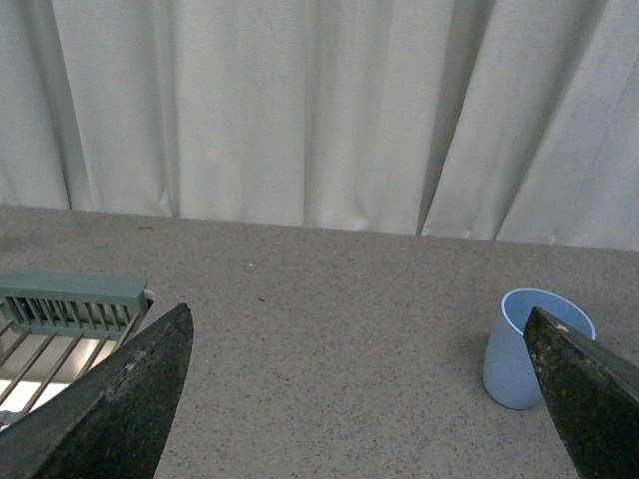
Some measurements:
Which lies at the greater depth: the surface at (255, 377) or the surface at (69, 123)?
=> The surface at (69, 123), it's more distant.
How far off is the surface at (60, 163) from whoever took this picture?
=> About 62.8 cm from the camera.
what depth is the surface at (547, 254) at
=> Depth: 64.1 cm.
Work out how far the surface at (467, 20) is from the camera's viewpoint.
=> Around 49.8 cm.
